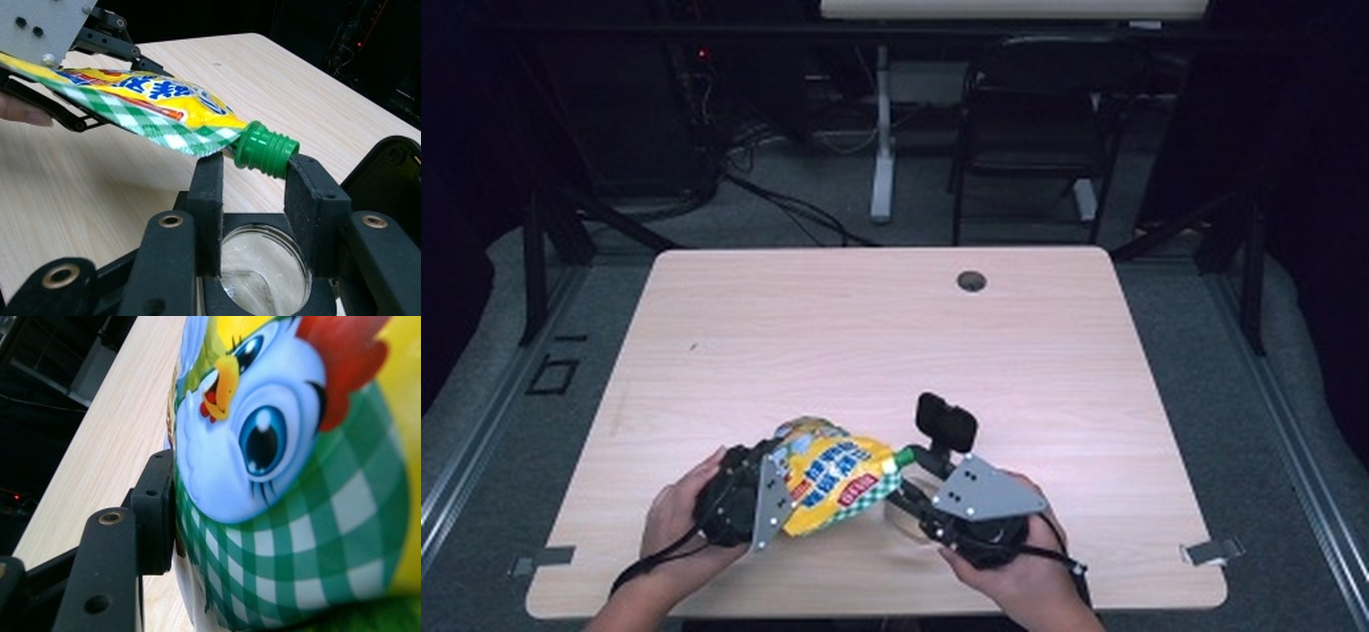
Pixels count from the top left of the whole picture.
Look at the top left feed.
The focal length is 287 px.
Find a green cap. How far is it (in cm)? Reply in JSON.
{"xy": [265, 148], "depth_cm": 10.2}
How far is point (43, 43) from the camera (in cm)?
14.0
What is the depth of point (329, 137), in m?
0.43
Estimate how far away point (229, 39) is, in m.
0.62
